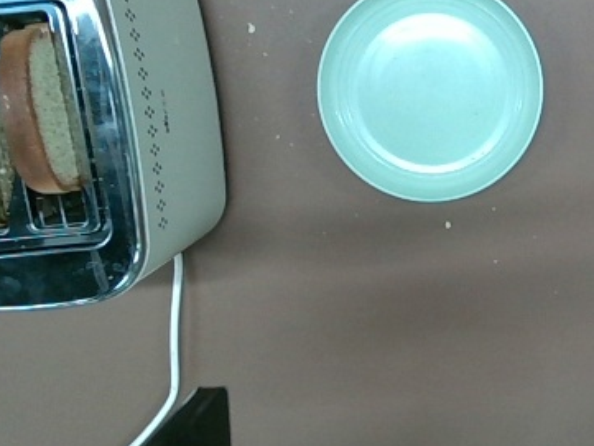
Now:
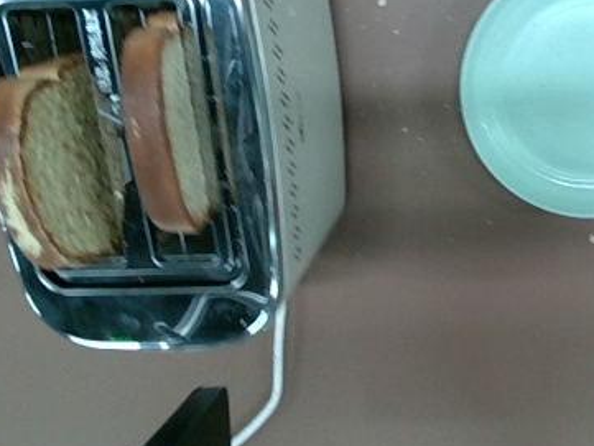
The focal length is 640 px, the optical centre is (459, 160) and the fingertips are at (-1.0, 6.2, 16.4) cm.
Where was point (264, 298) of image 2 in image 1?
[128, 257]
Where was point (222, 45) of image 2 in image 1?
[85, 43]
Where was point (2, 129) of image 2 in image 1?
out of view
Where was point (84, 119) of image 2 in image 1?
out of view
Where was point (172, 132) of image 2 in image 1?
[39, 107]
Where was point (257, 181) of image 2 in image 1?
[118, 155]
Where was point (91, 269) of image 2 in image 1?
out of view
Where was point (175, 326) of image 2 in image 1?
[51, 285]
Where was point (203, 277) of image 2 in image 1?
[75, 240]
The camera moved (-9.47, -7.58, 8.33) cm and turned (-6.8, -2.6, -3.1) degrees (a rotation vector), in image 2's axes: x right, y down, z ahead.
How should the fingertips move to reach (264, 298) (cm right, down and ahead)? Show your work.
In image 1: (128, 257)
Lens distortion: small
With the camera's turn undone = (128, 257) rotated by (6.8, 2.6, 3.1) degrees = (164, 162)
Parallax in y = 162 − 298 = -136 px
Pixels from centre = 162 − 160 = 2 px
Depth = (focal length × move down − pixels from centre × move ahead) / parallax = (640 × (-7.58) − 2 × 8.33) / (-136) = (-4851.2 − 16.66) / (-136) = -4867.86 / (-136) = 35.8 cm
Right of the camera = (x − centre x) × depth / focal length = (264 − 459) × 35.8 / 640 = -10.9 cm
Down from the camera = (y − centre y) × depth / focal length = (298 − 160) × 35.8 / 640 = 7.7 cm
From the fingertips = (right, down, depth) − fingertips = (-10.9, 7.7, 35.8) − (-1.0, 6.2, 16.4) = (-9.9, 1.5, 19.4) cm
Between the fingers? no
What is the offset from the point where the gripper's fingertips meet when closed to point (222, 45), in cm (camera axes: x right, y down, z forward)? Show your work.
In image 1: (85, 43)
Lens distortion: small
With the camera's turn undone = (85, 43) rotated by (6.8, 2.6, 3.1) degrees = (121, -53)
Parallax in x = 121 − 222 = -101 px
Pixels from centre = 121 − 459 = -338 px
Depth = (focal length × move right − pixels from centre × move ahead) / parallax = (640 × (-9.47) − (-338) × 8.33) / (-101) = (-6060.8 − (-2815.54)) / (-101) = -3245.26 / (-101) = 32.1 cm
Right of the camera = (x − centre x) × depth / focal length = (222 − 459) × 32.1 / 640 = -11.9 cm
Down from the camera = (y − centre y) × depth / focal length = (45 − 160) × 32.1 / 640 = -5.8 cm
From the fingertips = (right, down, depth) − fingertips = (-11.9, -5.8, 32.1) − (-1.0, 6.2, 16.4) = (-10.9, -12.0, 15.7) cm
Between the fingers? no
